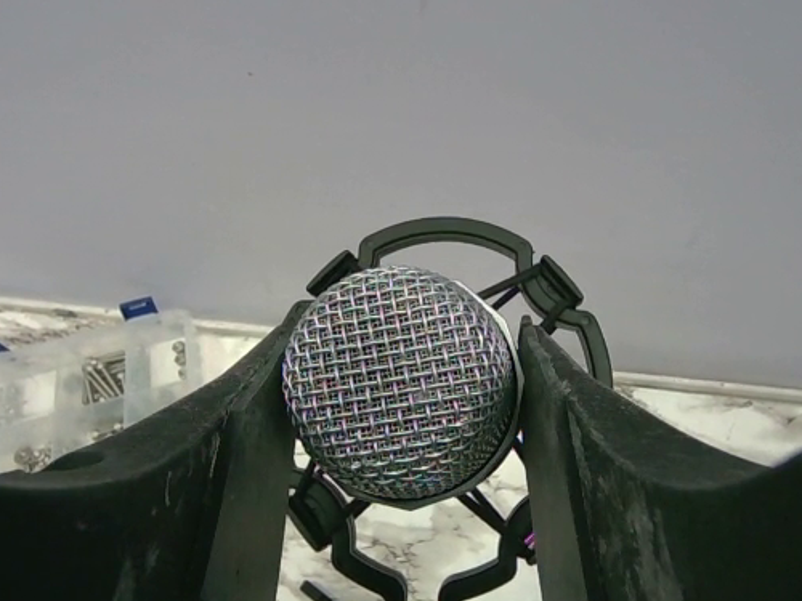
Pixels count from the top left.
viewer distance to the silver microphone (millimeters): 120
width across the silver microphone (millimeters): 44
